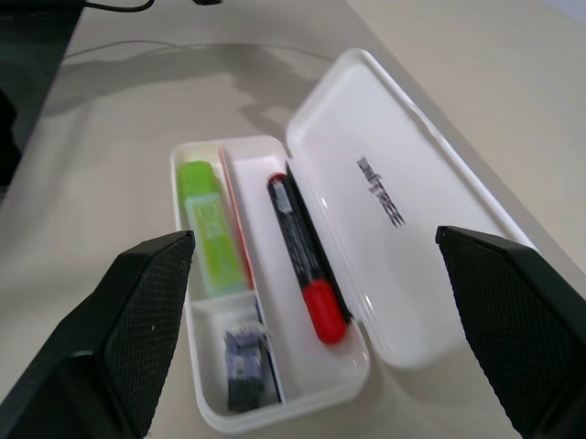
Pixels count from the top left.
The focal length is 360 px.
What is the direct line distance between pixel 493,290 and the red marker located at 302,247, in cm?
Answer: 14.5
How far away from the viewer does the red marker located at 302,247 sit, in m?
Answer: 0.217
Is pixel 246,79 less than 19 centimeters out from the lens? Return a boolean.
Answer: False
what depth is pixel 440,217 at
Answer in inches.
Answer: 7.0
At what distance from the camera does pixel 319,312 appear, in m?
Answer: 0.195
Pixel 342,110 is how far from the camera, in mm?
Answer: 256
